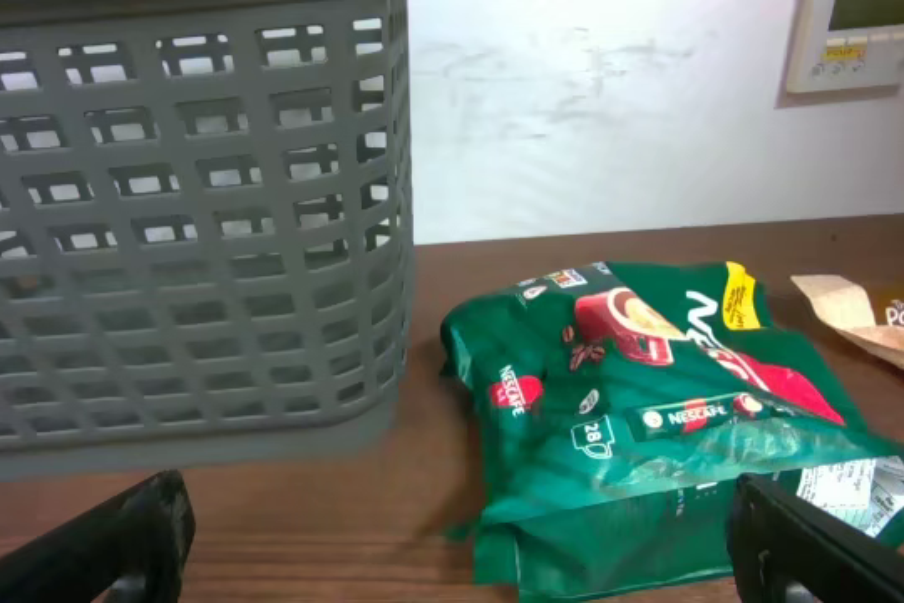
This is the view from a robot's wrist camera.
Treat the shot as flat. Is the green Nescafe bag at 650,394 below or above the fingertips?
above
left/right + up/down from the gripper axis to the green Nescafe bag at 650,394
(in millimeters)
right 83 mm; down 66 mm
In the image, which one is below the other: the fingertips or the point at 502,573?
the point at 502,573
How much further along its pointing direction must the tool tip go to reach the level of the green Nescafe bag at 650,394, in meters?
0.129 m
